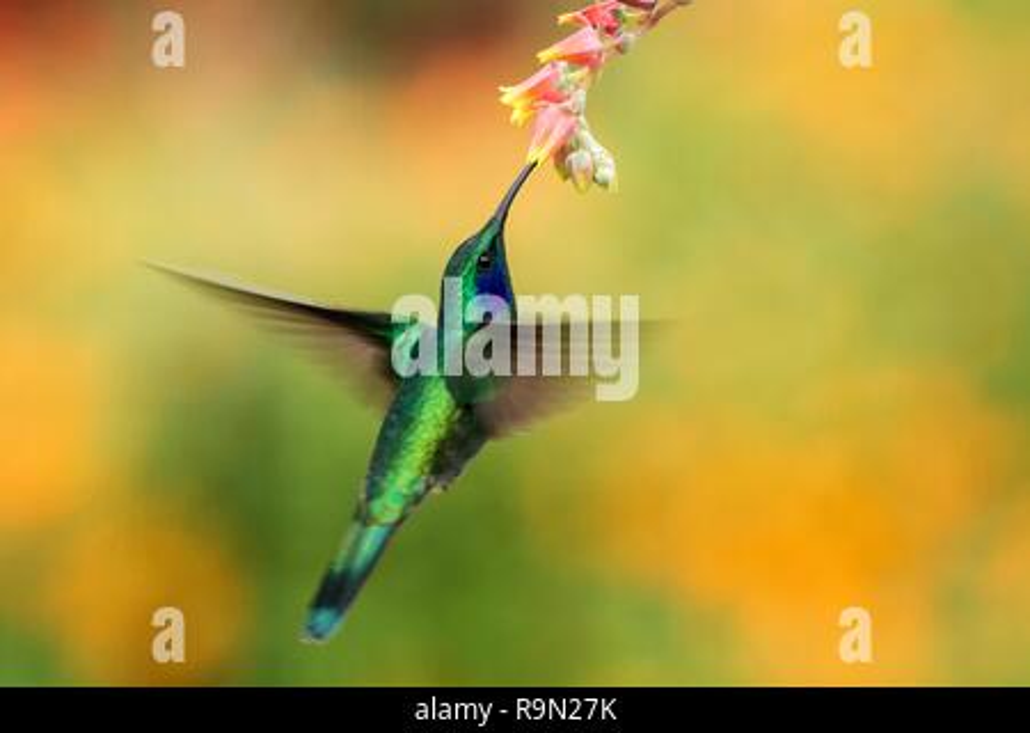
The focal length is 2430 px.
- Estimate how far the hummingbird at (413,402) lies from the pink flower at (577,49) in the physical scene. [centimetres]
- 8.2 cm
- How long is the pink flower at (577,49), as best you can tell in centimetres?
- 1.3 cm
